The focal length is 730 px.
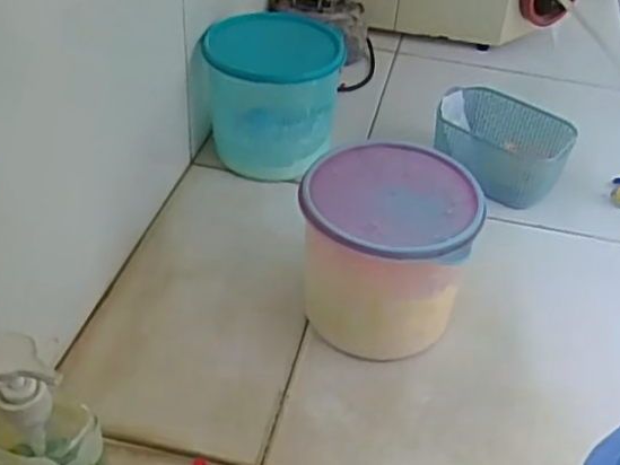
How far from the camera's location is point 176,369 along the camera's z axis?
2.245 ft

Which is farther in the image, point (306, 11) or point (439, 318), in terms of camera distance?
point (306, 11)

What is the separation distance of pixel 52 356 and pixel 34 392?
0.709 feet

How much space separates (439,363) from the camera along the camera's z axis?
689 mm

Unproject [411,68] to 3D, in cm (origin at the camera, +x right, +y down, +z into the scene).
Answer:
(16.0, -25.9, 113.7)

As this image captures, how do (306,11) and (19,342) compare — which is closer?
(19,342)

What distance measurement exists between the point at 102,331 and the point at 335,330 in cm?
23.1

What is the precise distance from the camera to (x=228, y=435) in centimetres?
63.0

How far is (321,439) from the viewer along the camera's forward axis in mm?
632

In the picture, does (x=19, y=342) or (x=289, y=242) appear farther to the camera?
(x=289, y=242)

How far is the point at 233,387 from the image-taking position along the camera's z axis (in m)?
0.668

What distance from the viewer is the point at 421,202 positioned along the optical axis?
0.644 meters

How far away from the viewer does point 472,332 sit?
0.709 metres

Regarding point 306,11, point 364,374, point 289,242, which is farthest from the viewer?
point 306,11

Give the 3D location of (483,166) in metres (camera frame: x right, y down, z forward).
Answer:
(0.210, -0.080, 0.867)

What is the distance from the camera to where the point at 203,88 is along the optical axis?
901 mm

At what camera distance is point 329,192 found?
641mm

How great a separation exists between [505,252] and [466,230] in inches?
8.01

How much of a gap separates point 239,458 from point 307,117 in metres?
0.432

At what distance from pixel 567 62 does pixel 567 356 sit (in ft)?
2.028

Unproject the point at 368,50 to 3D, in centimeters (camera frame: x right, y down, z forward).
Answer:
(9.5, -29.5, 116.9)

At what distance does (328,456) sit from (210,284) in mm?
245

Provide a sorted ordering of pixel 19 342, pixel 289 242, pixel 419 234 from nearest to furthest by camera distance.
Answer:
pixel 19 342, pixel 419 234, pixel 289 242
